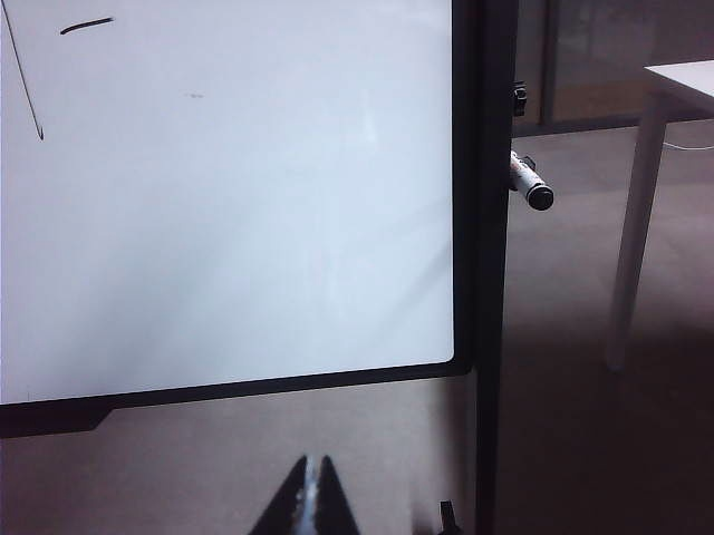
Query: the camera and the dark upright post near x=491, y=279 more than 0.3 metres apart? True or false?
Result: true
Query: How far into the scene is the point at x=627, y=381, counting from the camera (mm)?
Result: 1353 millimetres
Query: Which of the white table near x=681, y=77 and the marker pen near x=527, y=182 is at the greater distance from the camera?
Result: the white table
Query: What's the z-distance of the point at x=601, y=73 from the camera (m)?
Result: 2.721 metres
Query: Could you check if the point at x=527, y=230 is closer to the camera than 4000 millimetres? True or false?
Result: true
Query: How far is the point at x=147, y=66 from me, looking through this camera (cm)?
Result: 32.3 centimetres
